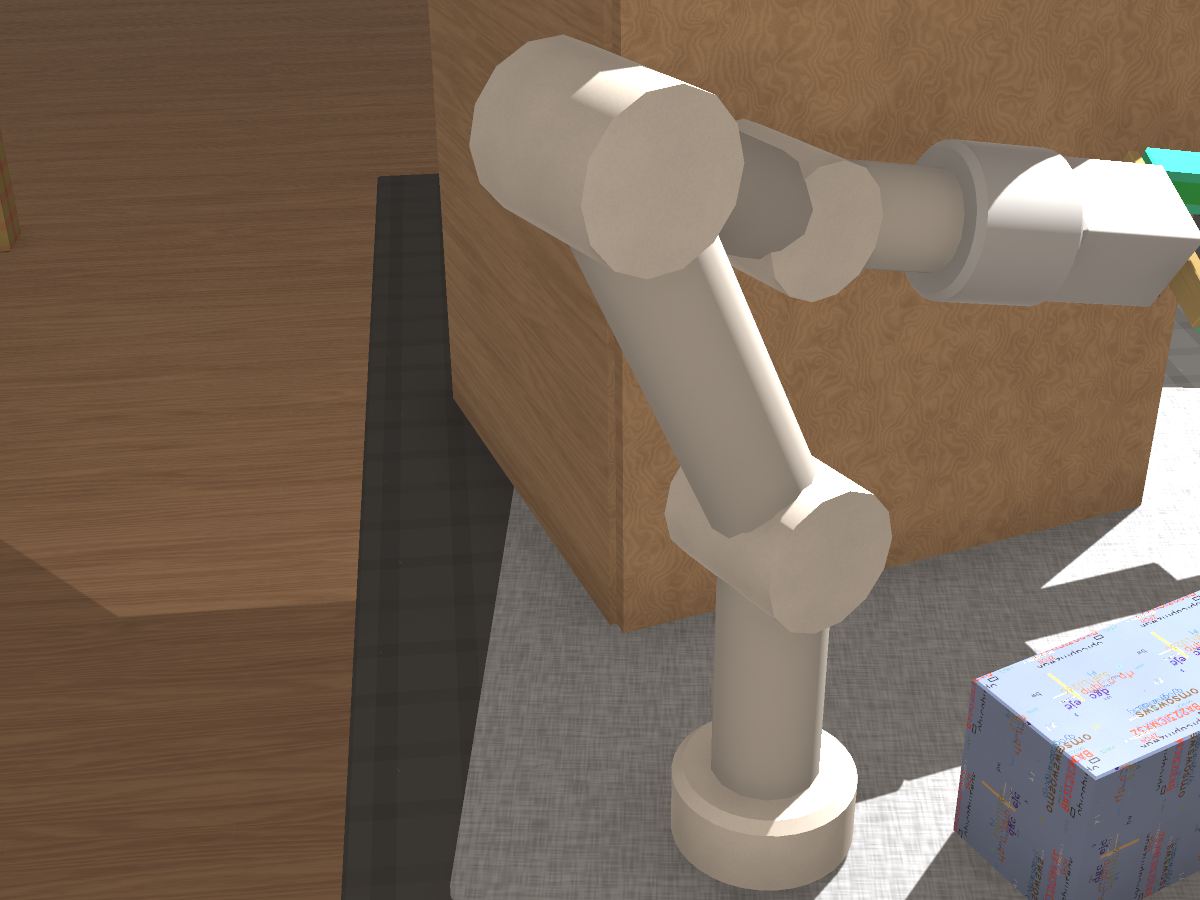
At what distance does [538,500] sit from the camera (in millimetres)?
833

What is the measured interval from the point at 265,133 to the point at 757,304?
317.0 centimetres

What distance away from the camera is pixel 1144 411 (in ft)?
2.678

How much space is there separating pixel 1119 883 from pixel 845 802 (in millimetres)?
102

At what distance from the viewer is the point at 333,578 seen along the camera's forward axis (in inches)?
83.52

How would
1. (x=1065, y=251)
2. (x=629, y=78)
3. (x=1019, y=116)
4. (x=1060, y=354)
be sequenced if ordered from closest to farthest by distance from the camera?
(x=629, y=78) → (x=1065, y=251) → (x=1019, y=116) → (x=1060, y=354)

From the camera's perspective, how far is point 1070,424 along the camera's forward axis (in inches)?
31.54

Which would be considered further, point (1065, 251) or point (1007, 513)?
point (1007, 513)

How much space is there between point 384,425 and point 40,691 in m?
1.164

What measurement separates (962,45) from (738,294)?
0.246 metres

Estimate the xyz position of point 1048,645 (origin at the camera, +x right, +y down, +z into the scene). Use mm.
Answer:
(205, 90, 743)

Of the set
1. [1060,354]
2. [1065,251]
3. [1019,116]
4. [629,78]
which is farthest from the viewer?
[1060,354]

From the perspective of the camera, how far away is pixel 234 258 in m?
3.056

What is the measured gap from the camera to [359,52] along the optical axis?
424.7 cm

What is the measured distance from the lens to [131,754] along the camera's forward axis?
1.821m

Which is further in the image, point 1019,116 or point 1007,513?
point 1007,513

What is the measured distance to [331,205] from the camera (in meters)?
3.290

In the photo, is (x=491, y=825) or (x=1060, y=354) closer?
(x=491, y=825)

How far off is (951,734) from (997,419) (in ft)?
0.554

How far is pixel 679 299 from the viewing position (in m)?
0.472

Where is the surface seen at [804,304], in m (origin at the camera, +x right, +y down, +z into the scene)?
(0.089, -0.063, 0.707)

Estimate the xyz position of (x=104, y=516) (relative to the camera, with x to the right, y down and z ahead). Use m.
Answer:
(-0.690, 0.093, 2.261)

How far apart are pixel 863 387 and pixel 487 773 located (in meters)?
0.243
